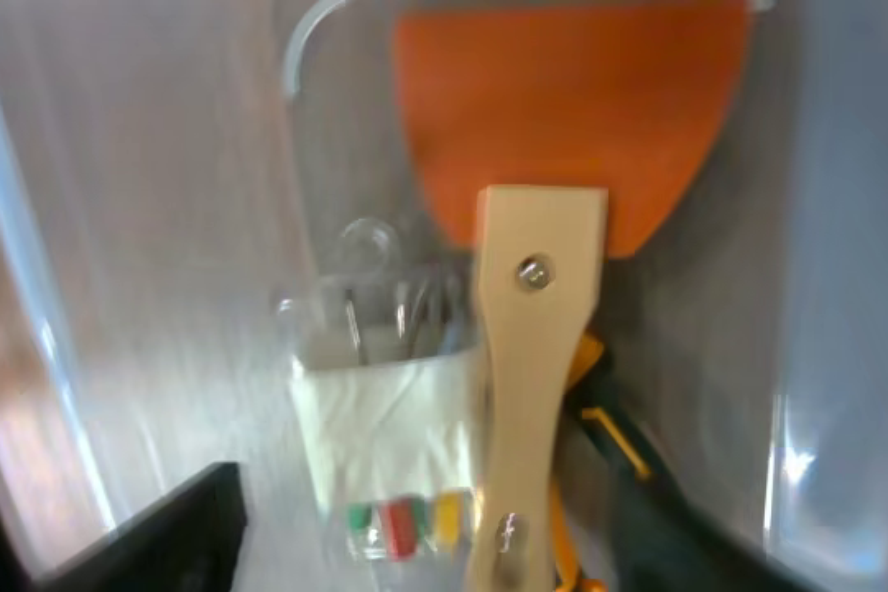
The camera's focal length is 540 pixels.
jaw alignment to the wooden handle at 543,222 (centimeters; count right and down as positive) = 2.9, -3.4
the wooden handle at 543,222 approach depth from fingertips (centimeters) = 5.0
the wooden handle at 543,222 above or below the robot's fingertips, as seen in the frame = above
